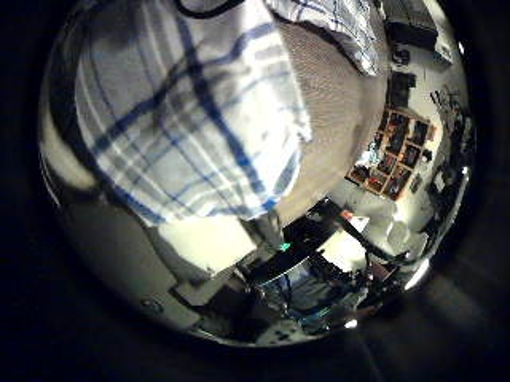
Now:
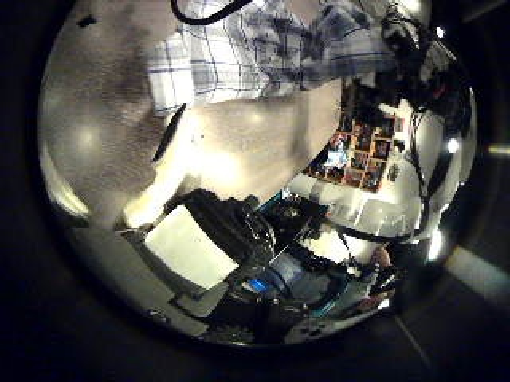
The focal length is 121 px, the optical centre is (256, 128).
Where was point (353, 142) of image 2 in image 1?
[384, 142]
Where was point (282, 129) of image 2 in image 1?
[345, 126]
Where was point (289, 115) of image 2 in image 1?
[354, 106]
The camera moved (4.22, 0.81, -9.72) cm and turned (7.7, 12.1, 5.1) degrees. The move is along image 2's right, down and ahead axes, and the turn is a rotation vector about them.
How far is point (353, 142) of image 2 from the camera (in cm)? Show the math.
Same point in image 1: (384, 142)
Lens distortion: too large to triangulate
Depth by eye ≈ 180.1 cm
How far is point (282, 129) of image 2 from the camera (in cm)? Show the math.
Same point in image 1: (345, 126)
Lens distortion: too large to triangulate
Depth by eye ≈ 29.0 cm
